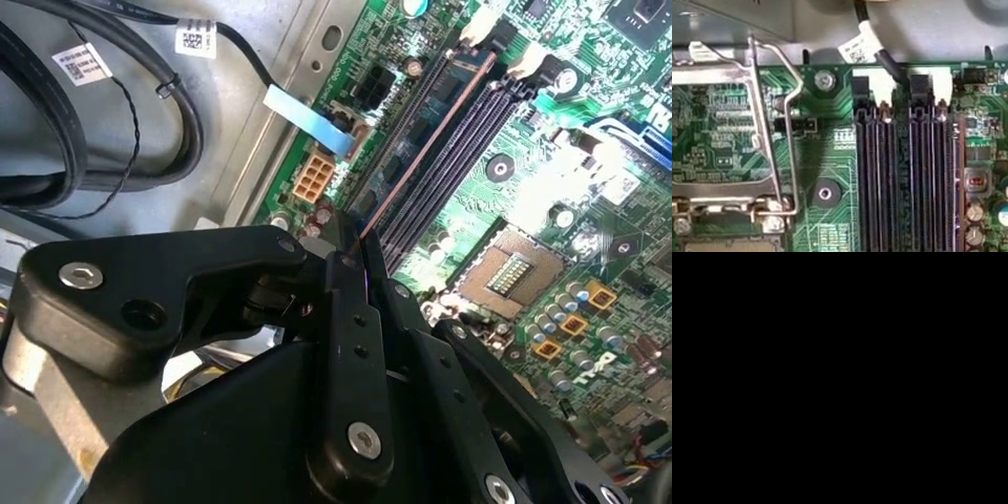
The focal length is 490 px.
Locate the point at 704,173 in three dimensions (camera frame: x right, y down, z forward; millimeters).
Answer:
(-51, 18, 196)

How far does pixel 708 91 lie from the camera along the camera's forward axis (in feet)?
0.64

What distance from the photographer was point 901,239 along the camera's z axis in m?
0.18

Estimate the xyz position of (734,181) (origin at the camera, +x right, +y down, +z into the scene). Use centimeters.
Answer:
(-4.0, 2.1, 19.4)

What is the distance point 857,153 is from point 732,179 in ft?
0.16

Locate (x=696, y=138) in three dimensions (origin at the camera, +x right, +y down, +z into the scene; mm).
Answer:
(-53, 5, 197)

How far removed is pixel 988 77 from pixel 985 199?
0.05 meters

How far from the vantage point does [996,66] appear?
0.18 metres

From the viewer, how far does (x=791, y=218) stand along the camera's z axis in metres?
0.19

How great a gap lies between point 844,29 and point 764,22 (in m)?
0.04

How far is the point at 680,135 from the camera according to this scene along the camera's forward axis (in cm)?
19.7

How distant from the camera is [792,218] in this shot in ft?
0.63

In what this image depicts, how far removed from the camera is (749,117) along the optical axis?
7.61 inches

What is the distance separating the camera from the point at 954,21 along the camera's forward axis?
0.619 feet

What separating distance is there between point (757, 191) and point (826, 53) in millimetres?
60

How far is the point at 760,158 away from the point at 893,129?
0.05 m

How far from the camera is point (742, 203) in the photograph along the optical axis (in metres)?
0.19

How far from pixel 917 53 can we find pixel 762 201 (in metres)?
0.08
